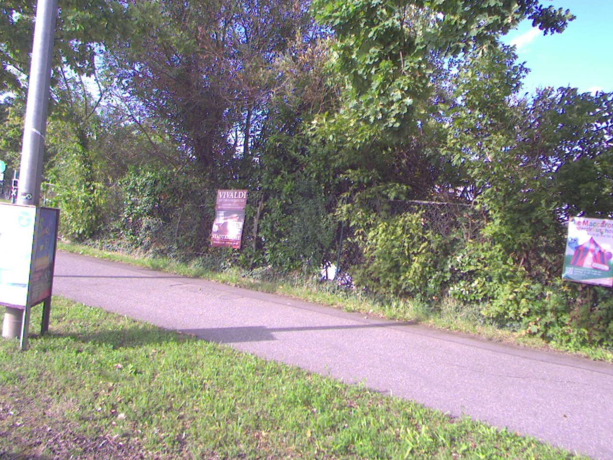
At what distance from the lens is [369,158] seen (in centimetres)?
846

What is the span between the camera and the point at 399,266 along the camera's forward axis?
7.67 meters

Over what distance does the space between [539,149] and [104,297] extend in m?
7.15

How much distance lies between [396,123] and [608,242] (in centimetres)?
411

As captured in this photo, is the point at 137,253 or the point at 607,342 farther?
the point at 137,253

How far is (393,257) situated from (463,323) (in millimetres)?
1439

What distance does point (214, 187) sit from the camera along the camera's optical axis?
35.8 ft

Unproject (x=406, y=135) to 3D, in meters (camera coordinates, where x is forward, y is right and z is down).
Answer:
(4.19, 0.89, -0.81)

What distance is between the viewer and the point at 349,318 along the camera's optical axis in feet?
23.1

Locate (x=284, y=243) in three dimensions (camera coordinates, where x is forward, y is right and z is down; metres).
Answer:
(9.16, -0.43, 0.26)

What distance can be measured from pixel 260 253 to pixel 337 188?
199 centimetres

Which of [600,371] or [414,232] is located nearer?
[600,371]

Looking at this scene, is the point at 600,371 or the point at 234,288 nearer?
the point at 600,371

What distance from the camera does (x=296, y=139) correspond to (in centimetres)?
910

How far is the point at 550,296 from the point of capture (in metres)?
6.58

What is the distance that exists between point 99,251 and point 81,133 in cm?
310

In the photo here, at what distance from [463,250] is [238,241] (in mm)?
4571

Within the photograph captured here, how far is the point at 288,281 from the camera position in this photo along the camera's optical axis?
353 inches

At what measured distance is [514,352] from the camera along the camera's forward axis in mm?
5841

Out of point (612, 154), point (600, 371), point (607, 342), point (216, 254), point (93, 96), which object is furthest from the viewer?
point (93, 96)

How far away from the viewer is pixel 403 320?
7.22 metres

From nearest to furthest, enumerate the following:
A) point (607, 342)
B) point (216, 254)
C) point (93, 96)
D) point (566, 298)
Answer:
1. point (607, 342)
2. point (566, 298)
3. point (216, 254)
4. point (93, 96)

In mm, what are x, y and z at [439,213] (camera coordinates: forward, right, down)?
(8554, 2415, -300)
